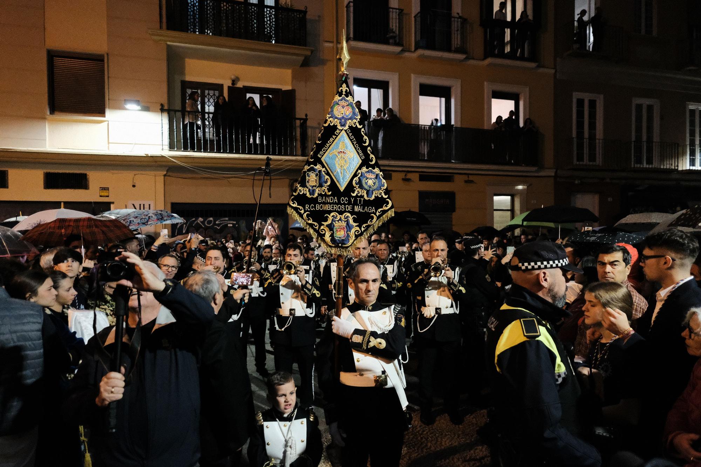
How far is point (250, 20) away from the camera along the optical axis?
51.0 ft

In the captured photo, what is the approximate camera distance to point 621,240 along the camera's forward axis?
564 cm

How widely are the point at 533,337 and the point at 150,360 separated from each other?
80.7 inches

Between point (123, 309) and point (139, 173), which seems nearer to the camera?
point (123, 309)

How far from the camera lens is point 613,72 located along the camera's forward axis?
1934cm

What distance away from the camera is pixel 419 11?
17.3 m

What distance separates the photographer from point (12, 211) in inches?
539

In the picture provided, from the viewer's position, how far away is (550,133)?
1884 centimetres

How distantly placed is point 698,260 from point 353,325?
2.92 meters

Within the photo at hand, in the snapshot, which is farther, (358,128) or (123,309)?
(358,128)

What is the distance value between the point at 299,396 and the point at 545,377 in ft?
13.7

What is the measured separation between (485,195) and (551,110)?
4552 mm

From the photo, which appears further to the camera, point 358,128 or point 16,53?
point 16,53

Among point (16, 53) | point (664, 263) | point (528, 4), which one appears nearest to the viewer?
point (664, 263)

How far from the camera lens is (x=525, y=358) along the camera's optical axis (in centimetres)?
230

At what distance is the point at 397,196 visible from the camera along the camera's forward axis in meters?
17.2

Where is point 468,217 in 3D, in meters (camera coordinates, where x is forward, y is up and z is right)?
(18.06, 0.63, 4.63)

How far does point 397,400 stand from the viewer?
365 cm

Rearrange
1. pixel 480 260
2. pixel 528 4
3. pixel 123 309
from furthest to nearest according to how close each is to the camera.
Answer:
pixel 528 4 → pixel 480 260 → pixel 123 309

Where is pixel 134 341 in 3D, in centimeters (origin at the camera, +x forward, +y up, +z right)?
(238, -56, -112)

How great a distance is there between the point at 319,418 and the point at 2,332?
12.2ft

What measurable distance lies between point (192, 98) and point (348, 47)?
5.62m

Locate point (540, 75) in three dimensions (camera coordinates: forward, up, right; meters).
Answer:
(18.69, 6.44, 7.73)
